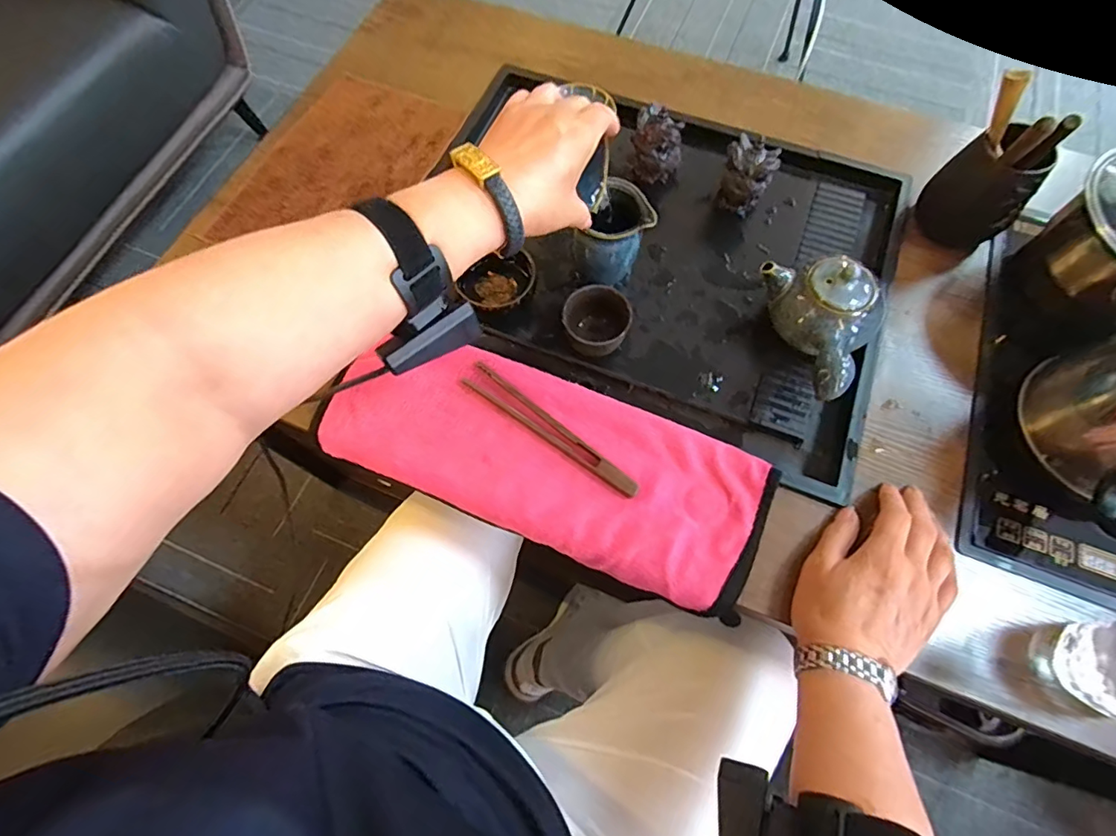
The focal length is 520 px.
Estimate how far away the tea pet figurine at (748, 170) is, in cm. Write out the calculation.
Endpoints: (761, 138), (729, 212)
Actual size: about 8.1 cm
Size in the image = sqrt((761 - 729)^2 + (212 - 138)^2) = 81 px
Depth = focal length * actual size / size in the image = 520 * 8.1 / 81 = 52.0 cm
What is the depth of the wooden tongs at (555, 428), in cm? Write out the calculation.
Endpoints: (463, 377), (635, 496)
Actual size: about 17.7 cm
Size in the image = sqrt((635 - 463)^2 + (496 - 377)^2) = 209 px
Depth = focal length * actual size / size in the image = 520 * 17.7 / 209 = 44.0 cm
